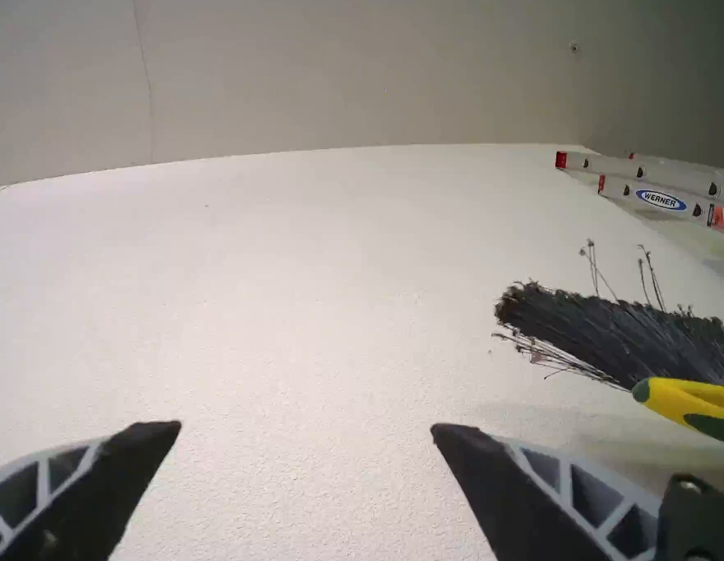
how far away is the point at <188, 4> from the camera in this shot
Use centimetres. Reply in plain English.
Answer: The z-distance from the camera to the point at <188, 4> is 158.1 centimetres.
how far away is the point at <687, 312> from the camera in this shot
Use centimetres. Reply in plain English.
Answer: The z-distance from the camera to the point at <687, 312> is 77.7 centimetres.
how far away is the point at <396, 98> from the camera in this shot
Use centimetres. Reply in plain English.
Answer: The z-distance from the camera to the point at <396, 98> is 188.9 centimetres.
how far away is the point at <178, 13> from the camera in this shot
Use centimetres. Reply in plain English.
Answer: The z-distance from the camera to the point at <178, 13> is 159.5 centimetres.
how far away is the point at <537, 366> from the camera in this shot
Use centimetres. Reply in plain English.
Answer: The z-distance from the camera to the point at <537, 366> is 63.6 centimetres.
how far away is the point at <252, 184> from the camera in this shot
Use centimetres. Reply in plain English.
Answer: The z-distance from the camera to the point at <252, 184> is 149.7 centimetres.
